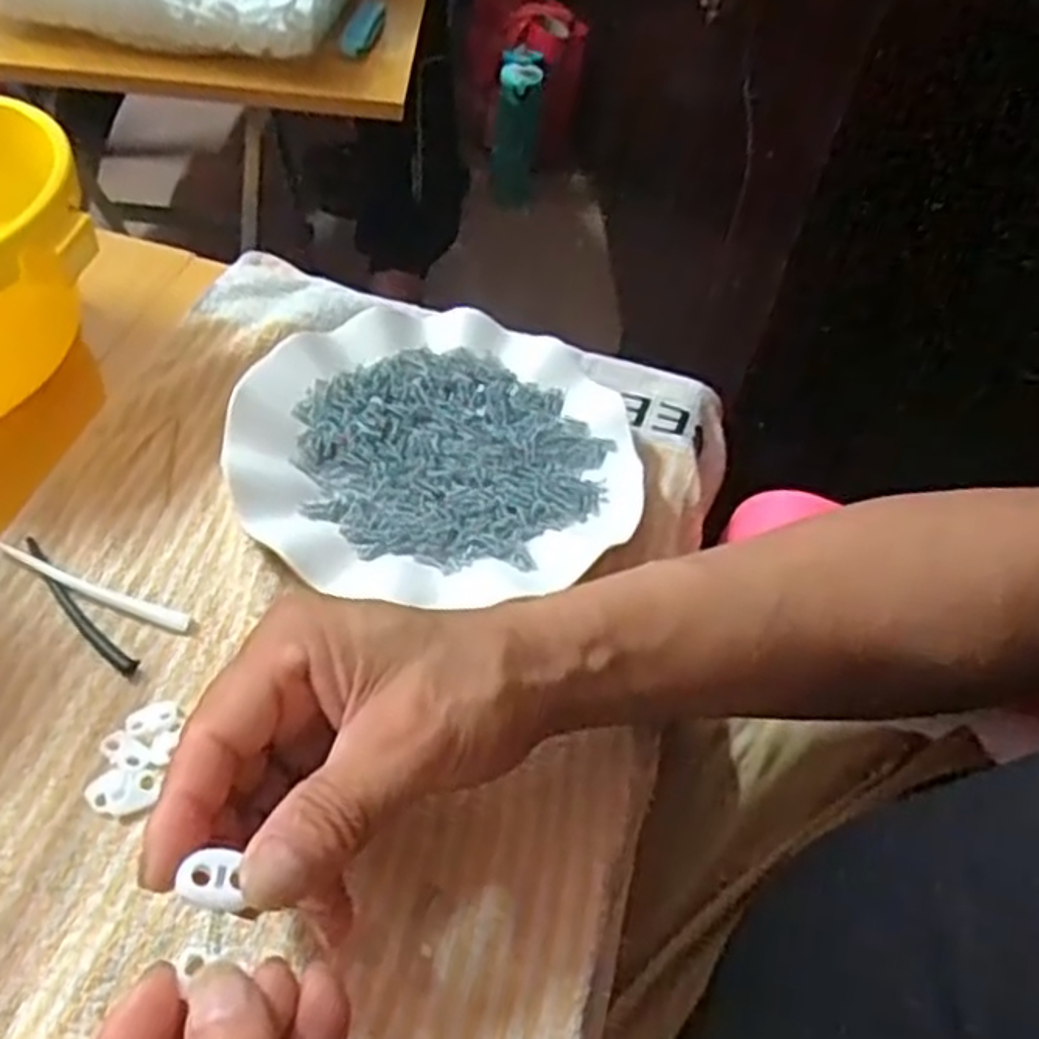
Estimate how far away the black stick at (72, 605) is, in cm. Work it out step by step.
Edges: (23, 544), (137, 677)
Physical span ≈ 7.1 cm
Span in the image = √((137 − 23)² + (677 − 544)²) = 175 px
Focal length ≈ 980 px
Distance from the camera = focal length × physical span ÷ span in the image = 980 × 7.1 ÷ 175 = 39.8 cm
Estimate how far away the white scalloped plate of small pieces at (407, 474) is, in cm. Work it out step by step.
Edges: (220, 461), (642, 461)
Physical span ≈ 19.5 cm
Span in the image = 642 − 220 = 422 px
Distance from the camera = focal length × physical span ÷ span in the image = 980 × 19.5 ÷ 422 = 45.3 cm
